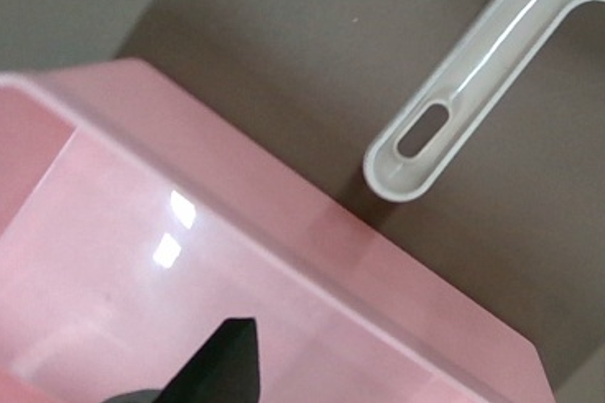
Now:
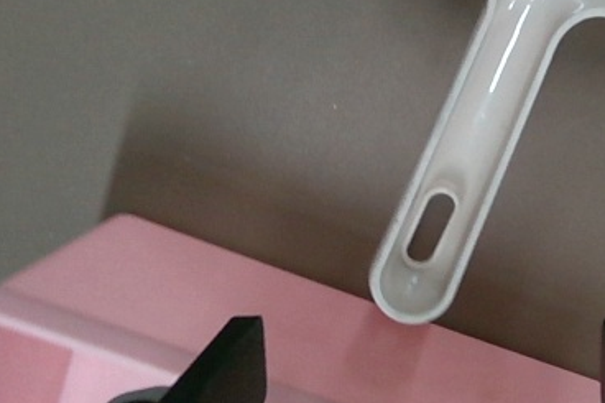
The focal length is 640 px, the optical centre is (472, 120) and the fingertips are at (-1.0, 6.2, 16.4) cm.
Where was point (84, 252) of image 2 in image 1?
[104, 76]
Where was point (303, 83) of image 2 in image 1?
out of view
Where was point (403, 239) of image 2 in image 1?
[399, 133]
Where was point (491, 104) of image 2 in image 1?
[500, 47]
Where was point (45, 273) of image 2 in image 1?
[74, 78]
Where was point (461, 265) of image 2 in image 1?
[437, 170]
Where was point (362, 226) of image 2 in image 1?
[346, 130]
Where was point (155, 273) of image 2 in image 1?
[161, 111]
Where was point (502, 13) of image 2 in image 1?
out of view
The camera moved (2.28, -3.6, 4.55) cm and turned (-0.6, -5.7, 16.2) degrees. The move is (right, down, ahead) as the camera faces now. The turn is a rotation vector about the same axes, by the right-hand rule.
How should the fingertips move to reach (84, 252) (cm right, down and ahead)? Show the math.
Same point in image 1: (104, 76)
Lens distortion: small
With the camera's turn undone = (104, 76) rotated by (0.6, 5.7, -16.2) degrees = (185, 162)
Parallax in x = 185 - 84 = 101 px
Pixels from centre = 185 - 472 = -287 px
Depth = (focal length * move right - pixels from centre * move ahead) / parallax = (640 * 2.28 - (-287) * 4.55) / 101 = (1459.2 - (-1305.85)) / 101 = 2765.05 / 101 = 27.4 cm
Right of the camera: about -16.8 cm
Down from the camera: about 5.7 cm
From the fingertips = (right, down, depth) - fingertips = (-16.8, 5.7, 27.4) - (-1.0, 6.2, 16.4) = (-15.8, -0.5, 11.0) cm
Between the fingers? no
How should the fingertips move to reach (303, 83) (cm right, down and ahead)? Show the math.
Same point in image 1: out of view, so can't triangulate
Estimated depth: about 29.7 cm
Right of the camera = (x - centre x) * depth / focal length = (303 - 472) * 29.7 / 640 = -7.8 cm
Down from the camera = (y - centre y) * depth / focal length = (83 - 120) * 29.7 / 640 = -1.7 cm
From the fingertips = (right, down, depth) - fingertips = (-7.8, -1.7, 29.7) - (-1.0, 6.2, 16.4) = (-6.8, -7.9, 13.3) cm
Between the fingers? no
